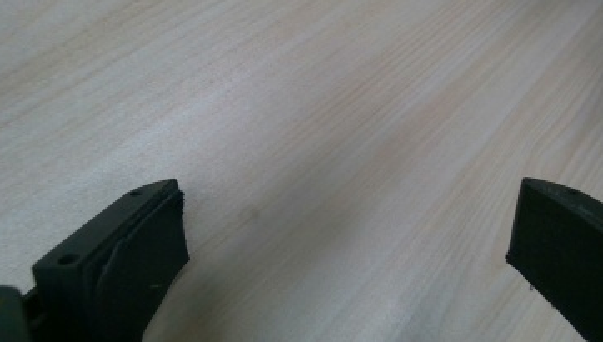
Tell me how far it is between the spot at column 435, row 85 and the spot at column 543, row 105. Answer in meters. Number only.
0.07
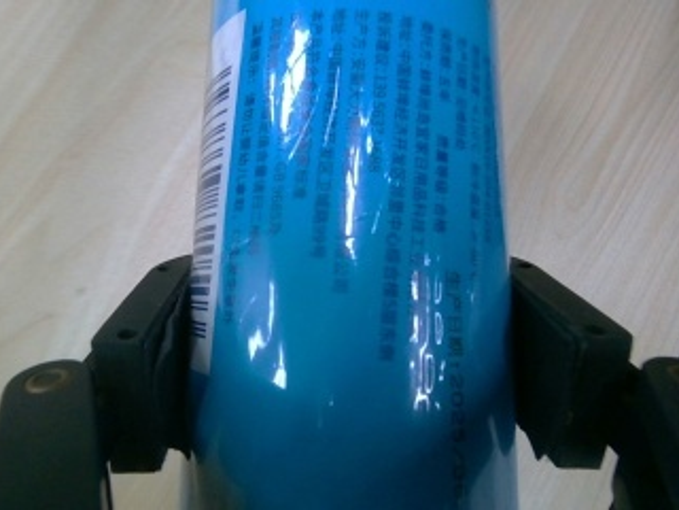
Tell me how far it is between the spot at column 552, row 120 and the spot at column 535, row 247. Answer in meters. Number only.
0.06
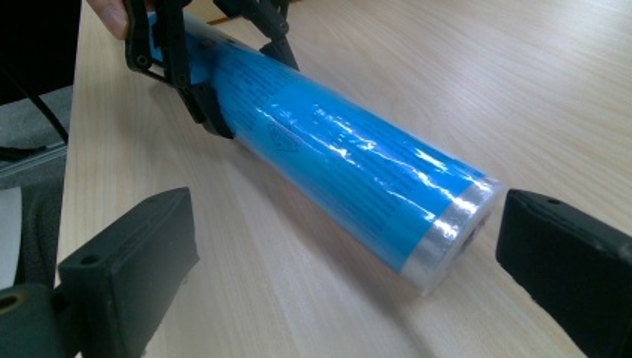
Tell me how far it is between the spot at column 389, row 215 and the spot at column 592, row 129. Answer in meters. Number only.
0.19
